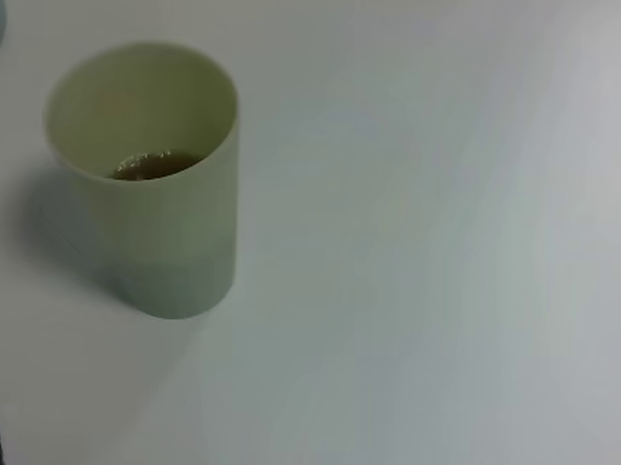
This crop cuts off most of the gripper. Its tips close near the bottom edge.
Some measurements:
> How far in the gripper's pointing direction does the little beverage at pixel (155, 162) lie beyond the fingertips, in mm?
263 millimetres.
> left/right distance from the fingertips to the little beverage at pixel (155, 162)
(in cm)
Left: 6.7 centimetres.
